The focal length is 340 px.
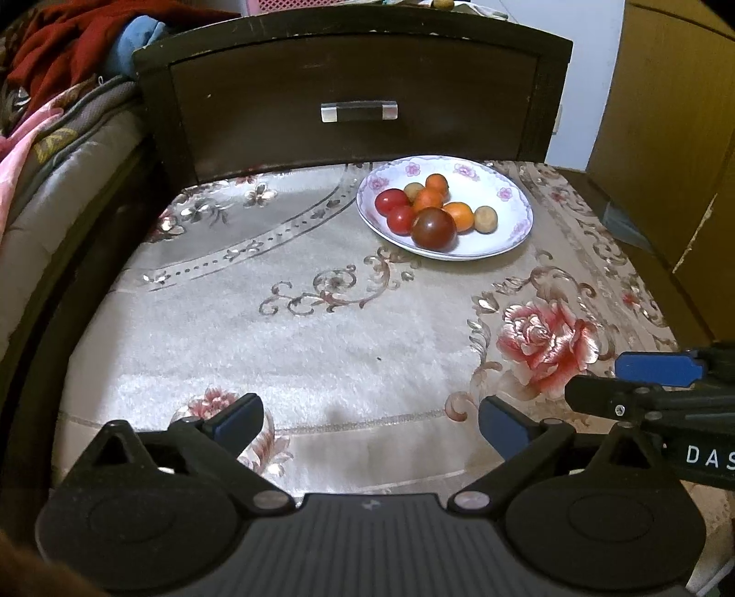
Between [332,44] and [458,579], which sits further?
[332,44]

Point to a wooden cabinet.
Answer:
[666,114]

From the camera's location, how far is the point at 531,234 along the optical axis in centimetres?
33.7

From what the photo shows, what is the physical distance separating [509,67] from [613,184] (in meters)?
0.651

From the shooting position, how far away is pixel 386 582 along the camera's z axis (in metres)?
0.038

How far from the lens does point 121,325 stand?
257 millimetres

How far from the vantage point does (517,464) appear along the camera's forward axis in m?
0.069

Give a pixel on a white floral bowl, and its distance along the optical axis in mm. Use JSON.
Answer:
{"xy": [510, 215], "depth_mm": 331}

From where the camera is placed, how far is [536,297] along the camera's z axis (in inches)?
11.21

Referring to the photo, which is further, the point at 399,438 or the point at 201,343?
the point at 201,343

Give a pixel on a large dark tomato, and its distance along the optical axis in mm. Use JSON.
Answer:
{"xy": [433, 228], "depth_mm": 287}

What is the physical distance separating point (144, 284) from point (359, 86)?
322 mm

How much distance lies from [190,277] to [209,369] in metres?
0.113

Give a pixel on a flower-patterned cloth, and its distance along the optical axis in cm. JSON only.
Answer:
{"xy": [321, 330], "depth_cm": 27.1}

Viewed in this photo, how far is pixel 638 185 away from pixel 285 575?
0.983 meters

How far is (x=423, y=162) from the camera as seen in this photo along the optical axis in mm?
376

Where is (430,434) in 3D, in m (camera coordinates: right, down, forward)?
(0.041, 0.078, 0.218)

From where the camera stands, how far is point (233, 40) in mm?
261

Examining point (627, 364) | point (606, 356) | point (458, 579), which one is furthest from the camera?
point (606, 356)

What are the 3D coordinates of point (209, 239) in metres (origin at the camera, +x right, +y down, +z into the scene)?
(-0.175, -0.087, 0.340)

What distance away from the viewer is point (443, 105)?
1.168ft
